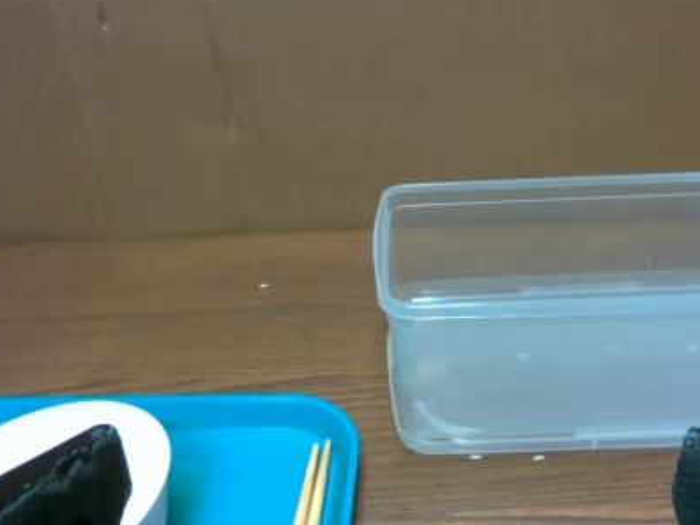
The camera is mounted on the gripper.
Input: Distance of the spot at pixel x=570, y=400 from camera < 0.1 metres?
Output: No
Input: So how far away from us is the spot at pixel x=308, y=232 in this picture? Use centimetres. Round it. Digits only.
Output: 65
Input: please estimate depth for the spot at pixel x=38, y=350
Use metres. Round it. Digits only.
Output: 0.47
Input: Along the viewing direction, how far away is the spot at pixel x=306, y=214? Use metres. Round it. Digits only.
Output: 0.64
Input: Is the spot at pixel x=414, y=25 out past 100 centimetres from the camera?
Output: No
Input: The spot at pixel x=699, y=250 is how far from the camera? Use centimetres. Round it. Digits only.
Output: 45
